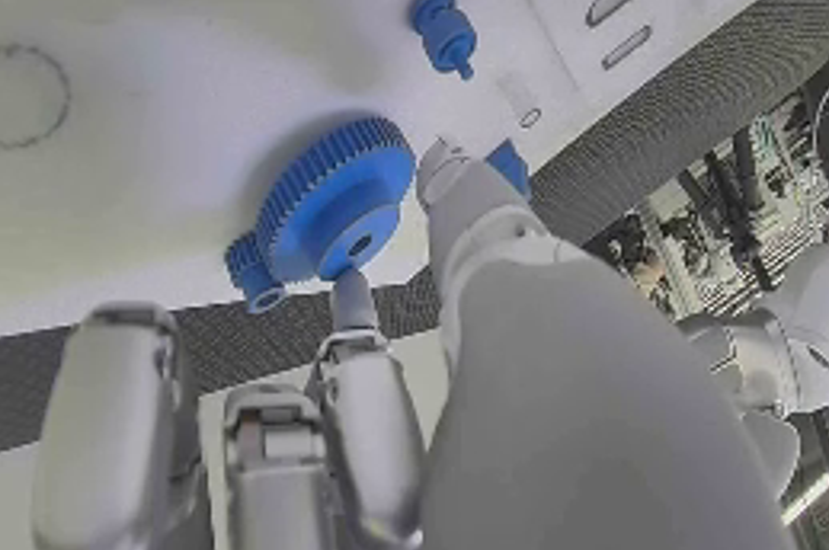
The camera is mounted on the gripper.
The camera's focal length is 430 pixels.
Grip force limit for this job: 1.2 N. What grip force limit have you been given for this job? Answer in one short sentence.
The grip force limit is 1.2 N.
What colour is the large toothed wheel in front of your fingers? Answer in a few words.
Bright blue
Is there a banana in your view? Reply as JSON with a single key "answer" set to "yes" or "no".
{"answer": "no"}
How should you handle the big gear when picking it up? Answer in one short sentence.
Grip it gently but firmly by its smooth hub, so that the teeth aren't damaged.
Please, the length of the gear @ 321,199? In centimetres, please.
approx. 6.1 cm
